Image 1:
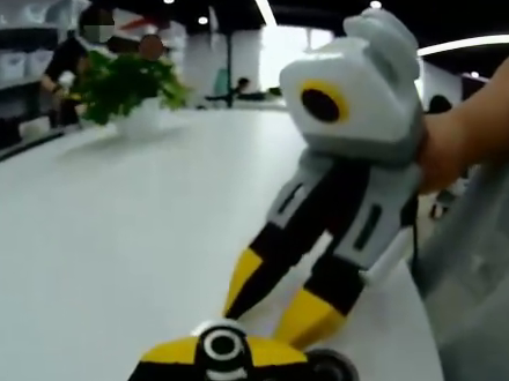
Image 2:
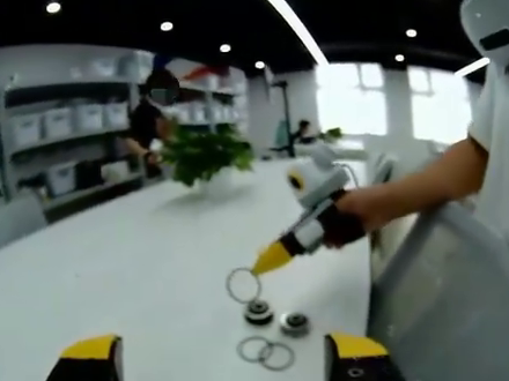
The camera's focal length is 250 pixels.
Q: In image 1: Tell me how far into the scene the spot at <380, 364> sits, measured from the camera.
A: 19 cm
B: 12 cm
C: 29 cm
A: B: 12 cm
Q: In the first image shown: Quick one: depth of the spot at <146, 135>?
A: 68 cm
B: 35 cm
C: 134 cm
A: A: 68 cm
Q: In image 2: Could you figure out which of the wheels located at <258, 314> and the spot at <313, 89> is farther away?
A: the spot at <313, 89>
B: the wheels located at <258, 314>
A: A: the spot at <313, 89>
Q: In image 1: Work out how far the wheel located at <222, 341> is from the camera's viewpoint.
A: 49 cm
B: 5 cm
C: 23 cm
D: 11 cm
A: D: 11 cm
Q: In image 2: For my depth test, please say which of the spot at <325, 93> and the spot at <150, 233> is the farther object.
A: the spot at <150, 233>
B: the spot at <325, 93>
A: B: the spot at <325, 93>
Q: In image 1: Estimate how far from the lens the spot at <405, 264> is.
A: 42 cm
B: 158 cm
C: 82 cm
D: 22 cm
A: D: 22 cm
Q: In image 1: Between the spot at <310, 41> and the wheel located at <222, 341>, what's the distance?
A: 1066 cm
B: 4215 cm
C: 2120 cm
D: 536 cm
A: D: 536 cm
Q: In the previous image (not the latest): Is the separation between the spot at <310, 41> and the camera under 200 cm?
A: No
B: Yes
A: A: No
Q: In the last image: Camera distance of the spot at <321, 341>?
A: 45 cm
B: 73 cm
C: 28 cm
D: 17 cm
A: C: 28 cm
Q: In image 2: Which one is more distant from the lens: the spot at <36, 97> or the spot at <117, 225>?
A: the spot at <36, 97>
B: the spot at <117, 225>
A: A: the spot at <36, 97>
